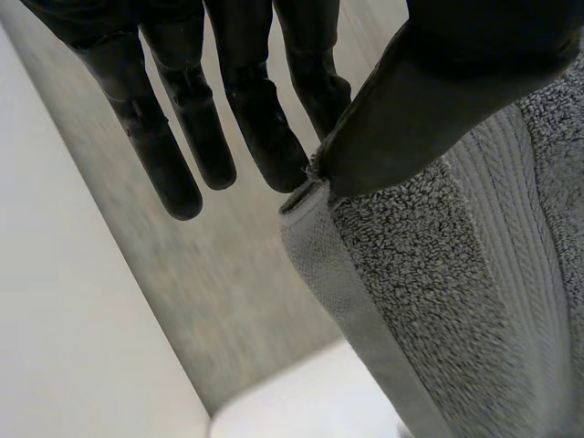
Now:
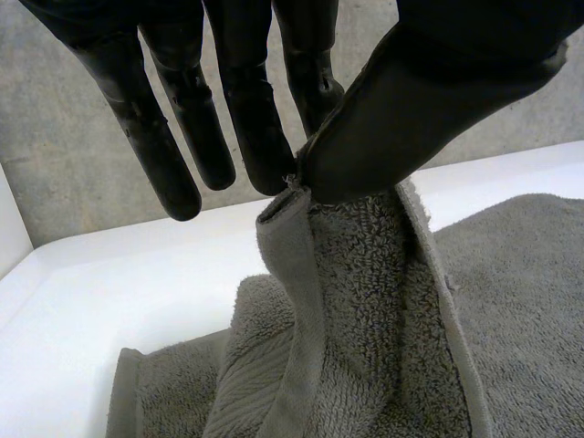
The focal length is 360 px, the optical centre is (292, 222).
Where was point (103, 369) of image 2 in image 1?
out of view
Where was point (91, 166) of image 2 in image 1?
[240, 329]
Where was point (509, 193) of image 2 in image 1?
out of view
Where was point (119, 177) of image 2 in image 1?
[264, 331]
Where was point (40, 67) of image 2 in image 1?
[186, 261]
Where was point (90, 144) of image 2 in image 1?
[235, 310]
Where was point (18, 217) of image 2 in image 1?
[194, 393]
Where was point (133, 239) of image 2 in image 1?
[297, 391]
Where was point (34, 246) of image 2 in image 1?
[210, 416]
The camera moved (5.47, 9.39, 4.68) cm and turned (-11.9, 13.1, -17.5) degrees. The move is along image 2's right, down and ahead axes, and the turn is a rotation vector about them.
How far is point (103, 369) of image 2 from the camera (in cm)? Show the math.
Same point in image 1: out of view, so can't triangulate
Depth by eye ≈ 27.1 cm
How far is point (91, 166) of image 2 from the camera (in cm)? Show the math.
Same point in image 1: (240, 329)
Lens distortion: small
Corrected for the turn = (240, 329) rotated by (11.9, -13.1, 17.5) degrees = (136, 223)
Parallax in y = 223 − 166 = 57 px
Pixels from centre = 223 − 222 = 1 px
Depth = (focal length × move down − pixels from centre × move ahead) / parallax = (360 × 9.39 − 1 × 4.68) / 57 = (3380.4 − 4.68) / 57 = 3375.72 / 57 = 59.2 cm
